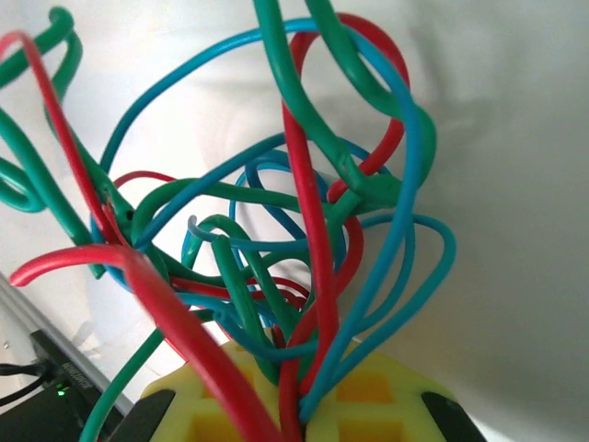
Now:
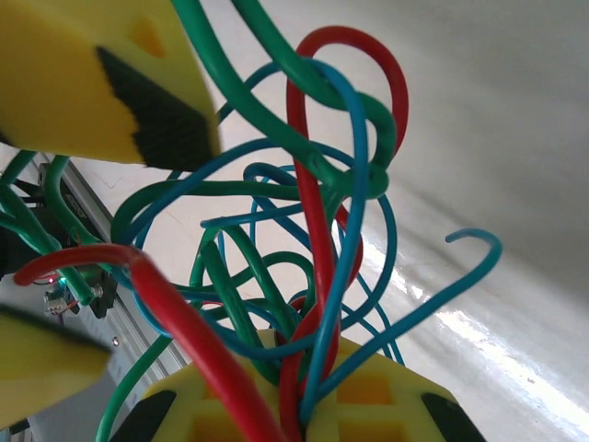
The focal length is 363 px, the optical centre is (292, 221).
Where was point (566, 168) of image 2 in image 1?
out of view
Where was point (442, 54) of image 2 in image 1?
[488, 81]
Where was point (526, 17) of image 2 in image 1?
out of view
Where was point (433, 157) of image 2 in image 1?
[550, 274]
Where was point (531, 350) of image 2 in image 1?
out of view
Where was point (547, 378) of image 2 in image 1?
out of view
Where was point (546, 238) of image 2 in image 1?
out of view
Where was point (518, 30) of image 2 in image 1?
out of view
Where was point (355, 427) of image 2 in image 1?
on the gripper
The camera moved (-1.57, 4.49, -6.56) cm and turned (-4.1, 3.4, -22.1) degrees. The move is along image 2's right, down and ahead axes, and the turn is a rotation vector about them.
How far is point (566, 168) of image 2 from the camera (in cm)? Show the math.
Match in image 1: out of view, so can't triangulate
Depth by eye ~ 10.9 cm
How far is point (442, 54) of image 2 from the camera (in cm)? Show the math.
Match in image 1: (488, 81)
Lens distortion: small
With the camera's turn undone = (488, 81) rotated by (4.1, -3.4, 22.1) degrees = (508, 136)
Disparity in y = 136 - 54 = 82 px
Pixels from centre = 136 - 221 = -85 px
Depth = (focal length * move down - pixels from centre * move ahead) / disparity = (363 * 4.49 - (-85) * (-6.56)) / 82 = (1629.87 - 557.6) / 82 = 1072.27 / 82 = 13.1 cm
